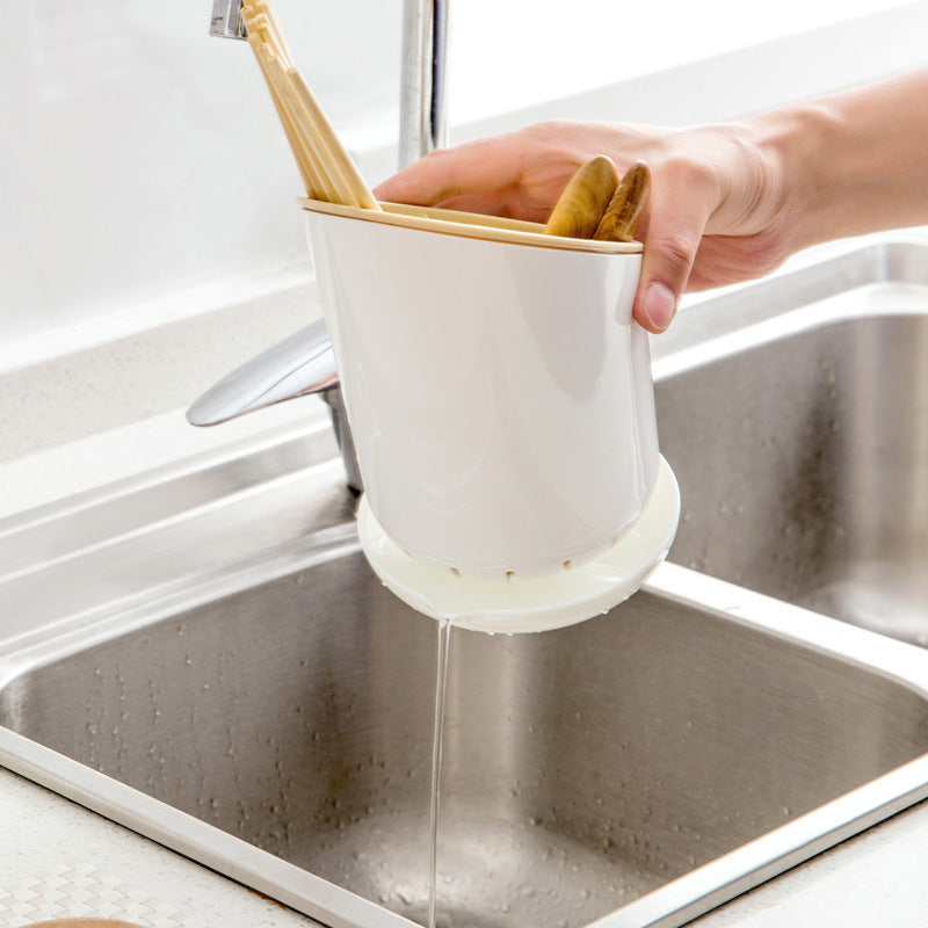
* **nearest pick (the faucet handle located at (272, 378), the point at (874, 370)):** the faucet handle located at (272, 378)
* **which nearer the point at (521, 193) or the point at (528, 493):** the point at (528, 493)
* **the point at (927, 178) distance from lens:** 1.114 m
